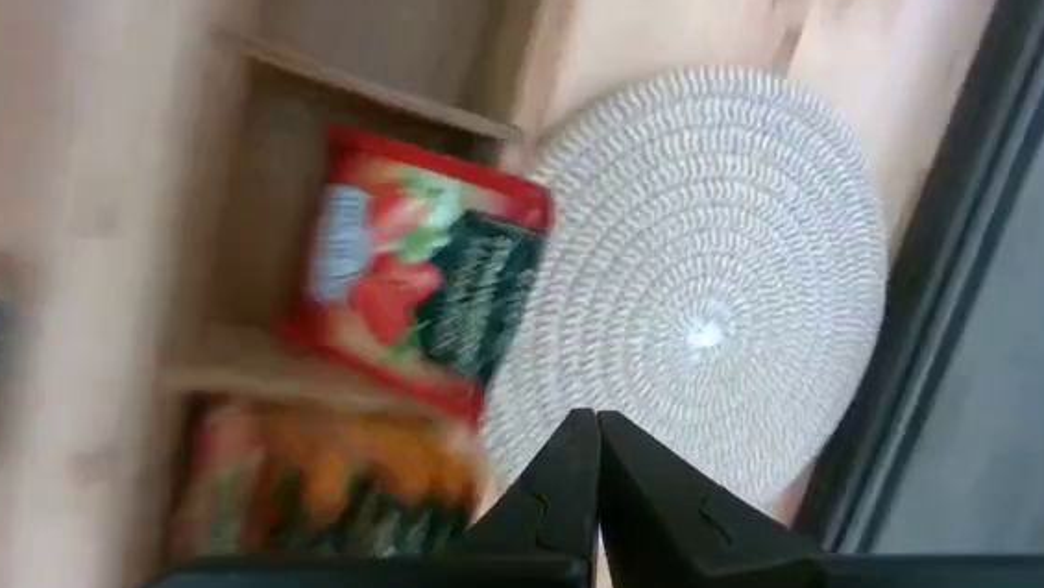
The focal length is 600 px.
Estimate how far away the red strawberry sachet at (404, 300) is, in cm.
15.9
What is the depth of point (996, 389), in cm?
35.7
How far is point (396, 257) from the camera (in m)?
0.160
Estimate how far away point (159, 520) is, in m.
0.150
